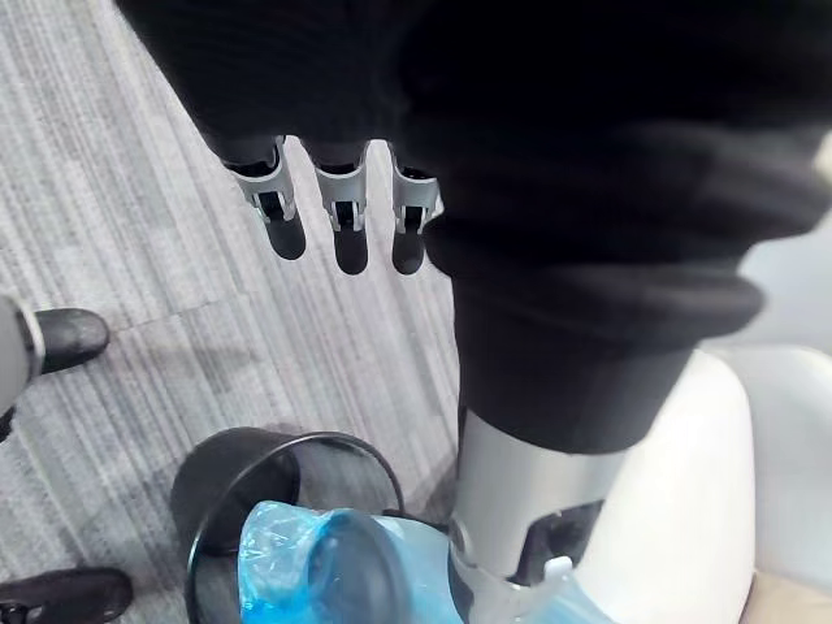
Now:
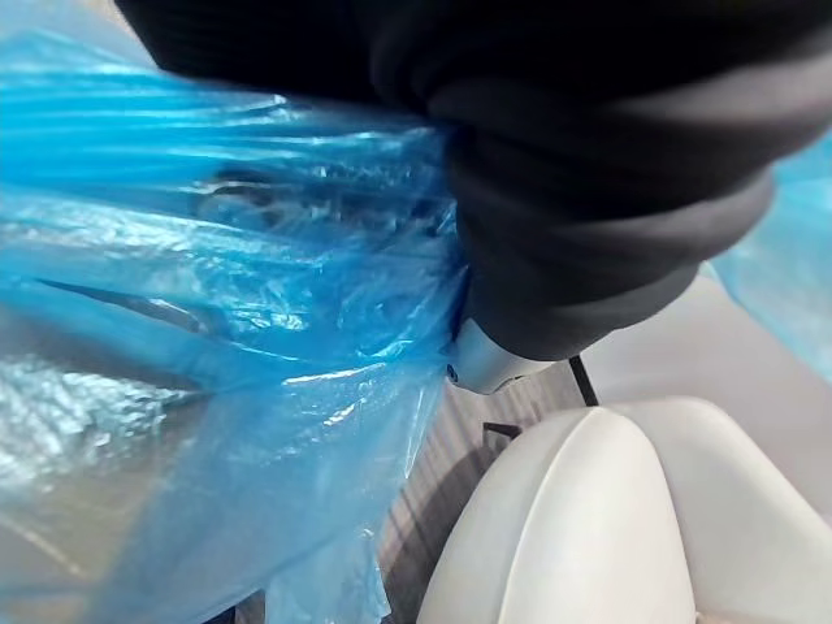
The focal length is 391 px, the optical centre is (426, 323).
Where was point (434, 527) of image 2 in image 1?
hidden
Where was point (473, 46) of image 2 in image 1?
on the gripper
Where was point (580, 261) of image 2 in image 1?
on the gripper
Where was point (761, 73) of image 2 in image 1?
moved
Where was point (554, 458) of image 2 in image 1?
hidden
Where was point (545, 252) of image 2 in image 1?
on the gripper
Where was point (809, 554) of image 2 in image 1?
out of view
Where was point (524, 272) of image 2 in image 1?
on the gripper
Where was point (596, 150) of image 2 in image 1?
on the gripper
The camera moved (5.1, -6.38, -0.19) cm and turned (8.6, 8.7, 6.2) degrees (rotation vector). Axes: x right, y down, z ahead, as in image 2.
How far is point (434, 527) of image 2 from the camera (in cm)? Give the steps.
Same point in image 1: hidden, so can't triangulate
Depth by eye ~ 85.3 cm
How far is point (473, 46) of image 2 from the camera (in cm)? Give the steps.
Same point in image 1: it moves with the camera, so can't triangulate
Depth by eye ~ 6.2 cm
